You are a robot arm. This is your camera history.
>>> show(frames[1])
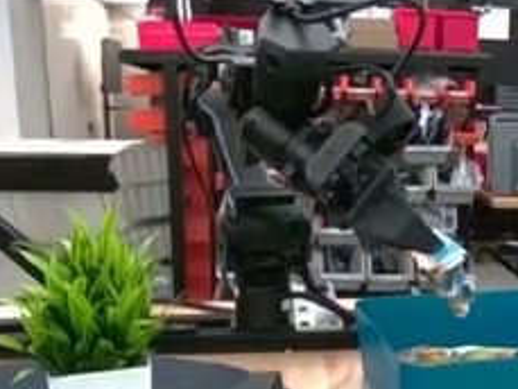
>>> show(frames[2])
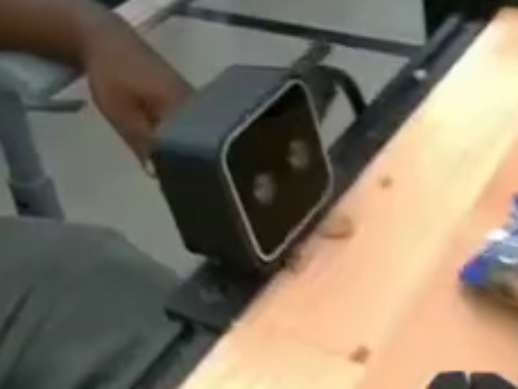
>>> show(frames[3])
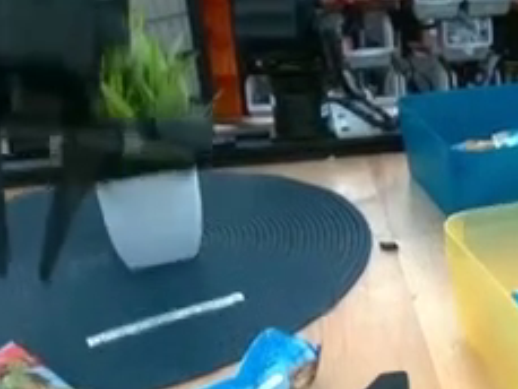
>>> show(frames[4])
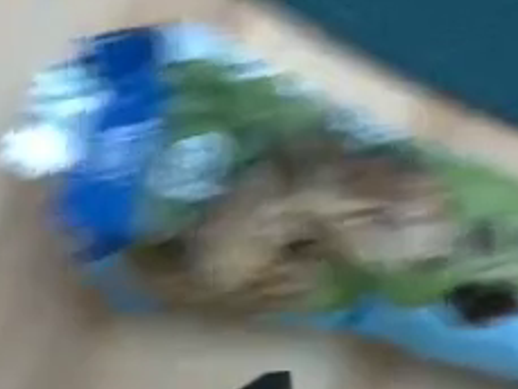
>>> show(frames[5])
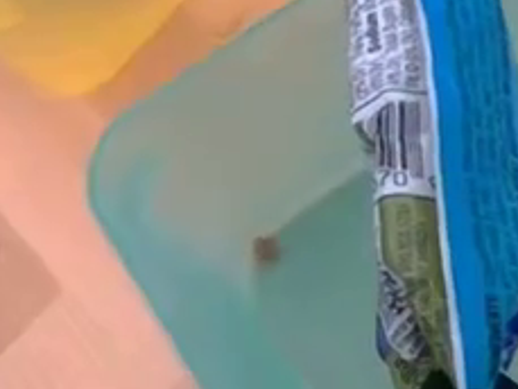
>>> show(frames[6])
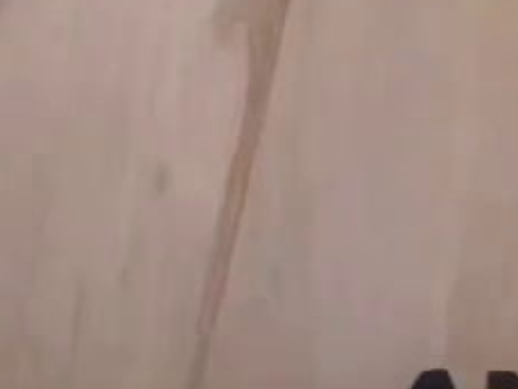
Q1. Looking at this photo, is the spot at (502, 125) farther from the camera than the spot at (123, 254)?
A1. Yes

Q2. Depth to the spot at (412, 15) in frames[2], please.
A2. Around 199 centimetres

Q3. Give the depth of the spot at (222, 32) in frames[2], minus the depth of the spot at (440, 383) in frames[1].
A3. 162 centimetres

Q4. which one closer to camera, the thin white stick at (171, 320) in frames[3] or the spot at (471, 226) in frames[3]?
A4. The spot at (471, 226) in frames[3]

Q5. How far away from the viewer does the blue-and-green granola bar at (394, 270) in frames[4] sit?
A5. Around 9 centimetres

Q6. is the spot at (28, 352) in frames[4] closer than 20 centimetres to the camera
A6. Yes

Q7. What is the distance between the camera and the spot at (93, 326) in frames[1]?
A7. Around 49 centimetres

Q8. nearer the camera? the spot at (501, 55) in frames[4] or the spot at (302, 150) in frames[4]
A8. The spot at (302, 150) in frames[4]

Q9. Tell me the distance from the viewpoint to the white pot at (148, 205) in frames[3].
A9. Around 51 centimetres

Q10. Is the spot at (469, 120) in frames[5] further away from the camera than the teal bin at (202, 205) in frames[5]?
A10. No

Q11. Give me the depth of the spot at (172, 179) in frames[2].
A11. Around 21 centimetres

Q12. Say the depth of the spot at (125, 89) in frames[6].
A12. Around 13 centimetres

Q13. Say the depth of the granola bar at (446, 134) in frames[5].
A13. Around 10 centimetres

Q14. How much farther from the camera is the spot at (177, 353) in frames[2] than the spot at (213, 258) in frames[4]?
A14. 12 centimetres

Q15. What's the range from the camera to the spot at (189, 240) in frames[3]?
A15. Around 53 centimetres

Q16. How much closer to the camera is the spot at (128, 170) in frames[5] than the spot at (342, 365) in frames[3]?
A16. 13 centimetres

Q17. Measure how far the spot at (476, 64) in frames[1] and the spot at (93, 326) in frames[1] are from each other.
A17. Around 203 centimetres

